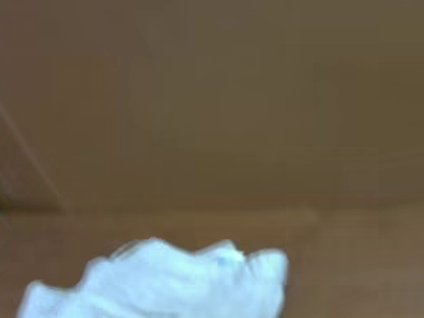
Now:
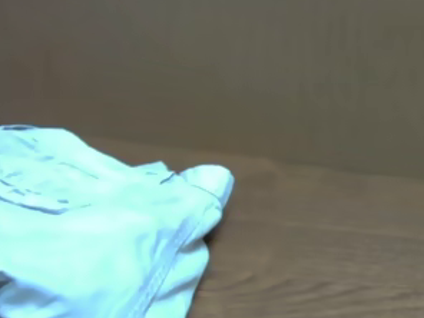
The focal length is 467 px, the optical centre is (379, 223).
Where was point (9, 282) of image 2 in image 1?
out of view
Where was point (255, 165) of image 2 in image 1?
[299, 217]
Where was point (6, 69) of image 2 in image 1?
[96, 175]
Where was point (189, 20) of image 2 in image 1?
[229, 119]
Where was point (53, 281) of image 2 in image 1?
out of view
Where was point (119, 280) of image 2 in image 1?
out of view
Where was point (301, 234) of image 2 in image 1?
[346, 291]
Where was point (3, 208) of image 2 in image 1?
out of view
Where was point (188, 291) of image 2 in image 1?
out of view
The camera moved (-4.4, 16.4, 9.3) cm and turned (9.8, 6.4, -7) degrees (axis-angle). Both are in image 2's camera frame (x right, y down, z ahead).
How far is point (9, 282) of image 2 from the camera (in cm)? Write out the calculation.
In image 1: out of view, so can't triangulate
Estimated depth: about 23.3 cm
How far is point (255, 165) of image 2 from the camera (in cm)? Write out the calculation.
In image 1: (299, 217)
Lens distortion: small
Corrected for the turn = (299, 217) rotated by (-9.8, -6.4, 7) degrees = (239, 285)
Shift in y = 285 - 165 = 120 px
Pixels from centre = 285 - 223 = 62 px
Depth = (focal length * move down - pixels from centre * move ahead) / shift = (467 * 16.4 - 62 * 9.3) / 120 = (7658.8 - 576.6) / 120 = 7082.2 / 120 = 59.0 cm
